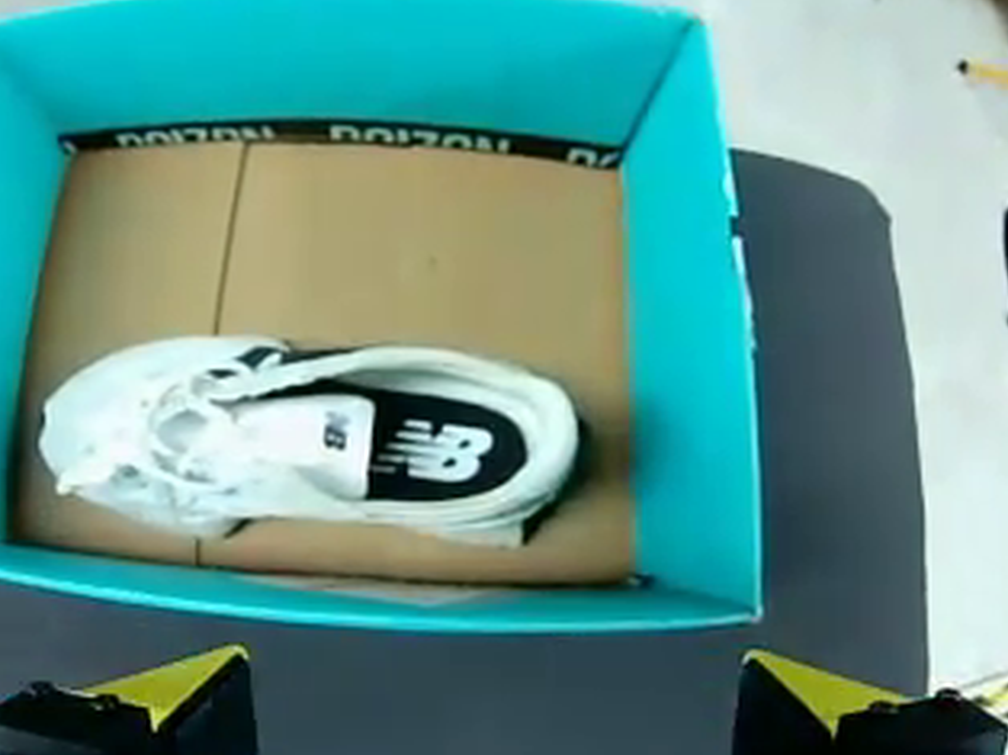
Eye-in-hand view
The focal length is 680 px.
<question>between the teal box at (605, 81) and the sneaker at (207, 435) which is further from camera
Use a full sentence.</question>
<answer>Between the teal box at (605, 81) and the sneaker at (207, 435), the more distant from the lens is the teal box.</answer>
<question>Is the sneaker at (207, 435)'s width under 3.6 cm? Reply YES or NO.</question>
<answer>NO</answer>
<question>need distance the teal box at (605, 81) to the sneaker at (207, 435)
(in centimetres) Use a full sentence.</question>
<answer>The distance of the teal box at (605, 81) from the sneaker at (207, 435) is about 28.1 cm.</answer>
